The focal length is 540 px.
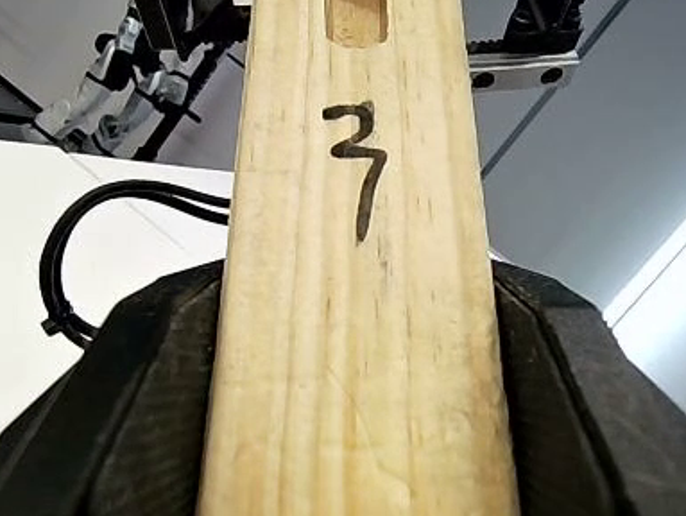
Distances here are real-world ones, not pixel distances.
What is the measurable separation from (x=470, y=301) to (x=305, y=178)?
0.031 metres

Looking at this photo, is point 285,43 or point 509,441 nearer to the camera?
point 509,441

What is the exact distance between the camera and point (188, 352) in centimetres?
7.3

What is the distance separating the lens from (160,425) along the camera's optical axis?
0.063m

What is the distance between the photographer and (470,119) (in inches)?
3.71

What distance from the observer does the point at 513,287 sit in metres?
0.078

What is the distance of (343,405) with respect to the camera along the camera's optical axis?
7.1 cm

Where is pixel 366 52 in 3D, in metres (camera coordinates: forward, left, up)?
(0.094, -0.004, 0.036)

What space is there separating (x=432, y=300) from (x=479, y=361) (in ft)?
0.035

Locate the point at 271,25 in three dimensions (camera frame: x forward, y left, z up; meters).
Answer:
(0.095, 0.013, 0.041)

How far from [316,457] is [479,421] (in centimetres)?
2.2

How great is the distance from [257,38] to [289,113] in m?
0.017

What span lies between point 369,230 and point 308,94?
0.026 meters

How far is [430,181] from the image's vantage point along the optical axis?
0.280 ft

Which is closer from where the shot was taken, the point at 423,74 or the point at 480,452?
the point at 480,452

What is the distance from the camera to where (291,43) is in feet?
0.306

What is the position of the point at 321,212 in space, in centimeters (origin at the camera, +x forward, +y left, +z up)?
(8.3, 0.3, 0.7)

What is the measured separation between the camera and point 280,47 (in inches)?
3.65

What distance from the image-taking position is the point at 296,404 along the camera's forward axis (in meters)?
0.071

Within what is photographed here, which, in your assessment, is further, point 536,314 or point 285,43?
point 285,43
